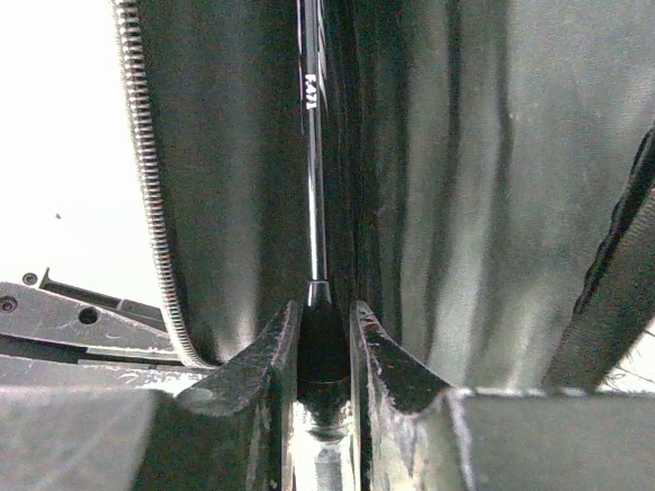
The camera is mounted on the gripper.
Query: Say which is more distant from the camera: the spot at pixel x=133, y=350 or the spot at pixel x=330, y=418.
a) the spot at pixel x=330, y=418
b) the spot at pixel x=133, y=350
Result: b
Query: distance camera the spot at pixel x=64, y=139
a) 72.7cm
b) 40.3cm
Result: b
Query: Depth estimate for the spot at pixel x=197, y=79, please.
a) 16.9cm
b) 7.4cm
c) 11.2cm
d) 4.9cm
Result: c
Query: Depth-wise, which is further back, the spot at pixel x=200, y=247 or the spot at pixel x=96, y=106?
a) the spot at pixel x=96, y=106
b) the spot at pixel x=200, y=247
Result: a
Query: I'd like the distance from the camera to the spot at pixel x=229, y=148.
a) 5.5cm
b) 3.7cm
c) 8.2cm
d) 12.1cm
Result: d
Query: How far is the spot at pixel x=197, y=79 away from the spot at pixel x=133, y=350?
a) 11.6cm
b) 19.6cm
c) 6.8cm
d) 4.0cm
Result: a
